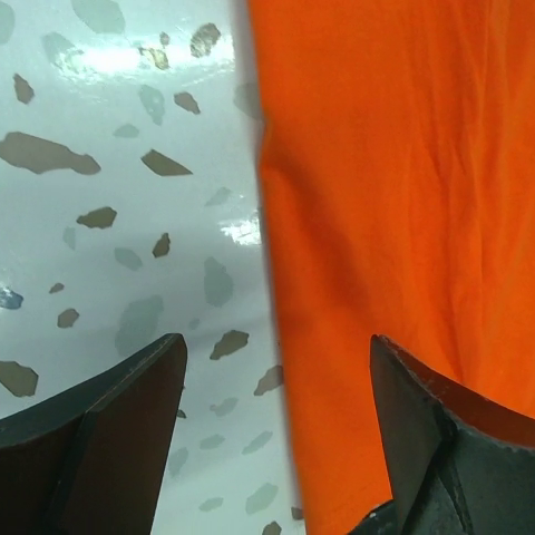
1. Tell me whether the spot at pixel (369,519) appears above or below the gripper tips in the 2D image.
below
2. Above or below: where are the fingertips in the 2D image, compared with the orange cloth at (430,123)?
below
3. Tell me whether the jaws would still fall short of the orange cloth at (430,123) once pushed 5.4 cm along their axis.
yes
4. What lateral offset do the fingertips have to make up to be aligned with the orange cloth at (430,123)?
right 6.9 cm
